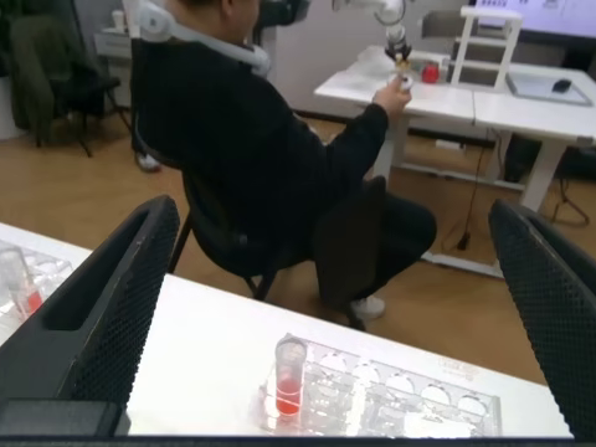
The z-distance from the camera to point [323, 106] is 336.6 cm.
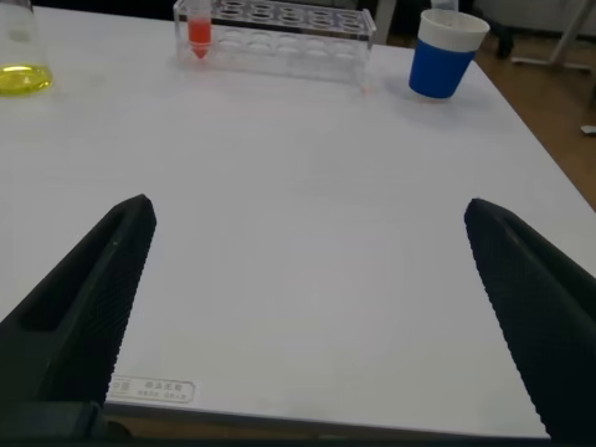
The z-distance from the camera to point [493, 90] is 56.6 cm.
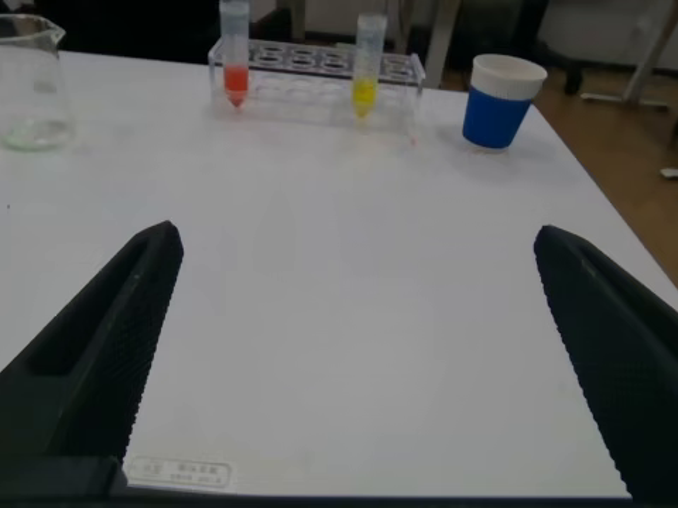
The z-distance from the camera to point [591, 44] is 322.0 cm.
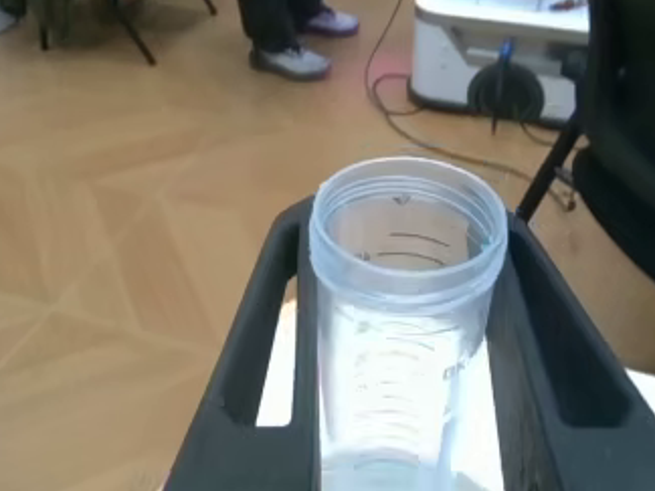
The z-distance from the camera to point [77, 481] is 102.7 cm.
